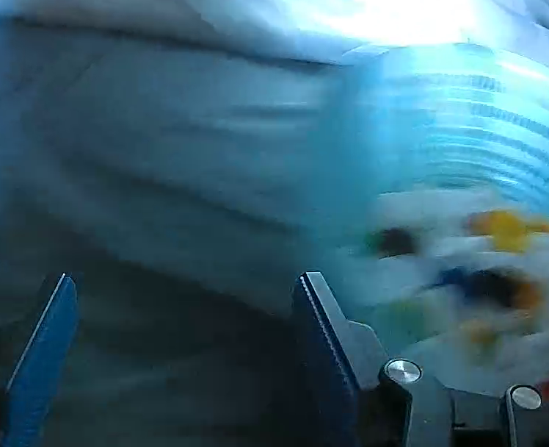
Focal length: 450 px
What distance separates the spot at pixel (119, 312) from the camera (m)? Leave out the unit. 0.258
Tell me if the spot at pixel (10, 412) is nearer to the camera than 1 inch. no
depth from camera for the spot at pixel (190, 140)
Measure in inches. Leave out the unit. 15.2
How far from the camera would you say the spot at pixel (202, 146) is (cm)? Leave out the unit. 38.2
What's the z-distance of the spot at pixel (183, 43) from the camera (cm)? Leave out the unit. 50.9
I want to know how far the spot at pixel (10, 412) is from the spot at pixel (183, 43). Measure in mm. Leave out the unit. 515
